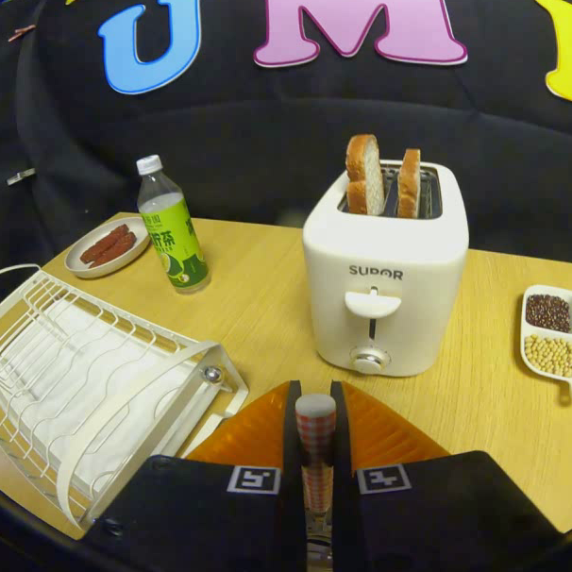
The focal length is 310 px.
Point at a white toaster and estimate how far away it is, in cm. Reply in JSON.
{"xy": [382, 279], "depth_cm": 20.0}
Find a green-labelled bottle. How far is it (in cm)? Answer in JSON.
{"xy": [172, 228], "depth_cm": 34.3}
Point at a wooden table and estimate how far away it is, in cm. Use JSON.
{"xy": [510, 440], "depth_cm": 19.2}
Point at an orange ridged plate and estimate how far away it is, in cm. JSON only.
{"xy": [241, 440], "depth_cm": 8.6}
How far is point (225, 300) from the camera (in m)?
0.394
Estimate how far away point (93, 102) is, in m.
0.505
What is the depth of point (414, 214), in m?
0.235
